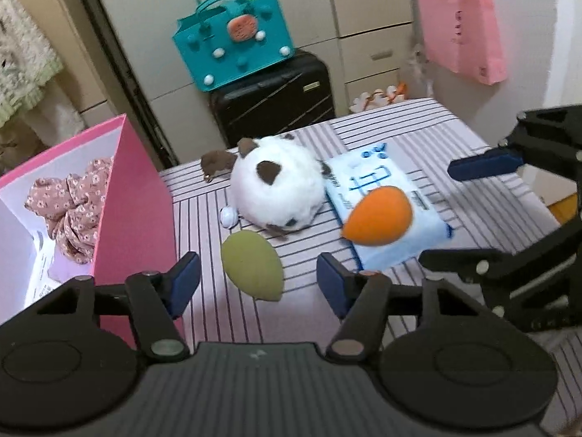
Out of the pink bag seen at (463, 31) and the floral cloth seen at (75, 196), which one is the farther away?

pink bag

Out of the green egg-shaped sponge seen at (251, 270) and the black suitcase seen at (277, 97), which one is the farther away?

black suitcase

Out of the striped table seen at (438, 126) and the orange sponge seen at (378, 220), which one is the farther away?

striped table

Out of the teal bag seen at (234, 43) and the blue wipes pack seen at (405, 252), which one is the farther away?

teal bag

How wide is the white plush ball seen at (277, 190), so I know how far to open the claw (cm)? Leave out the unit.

8.6

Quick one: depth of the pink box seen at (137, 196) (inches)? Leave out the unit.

8.9

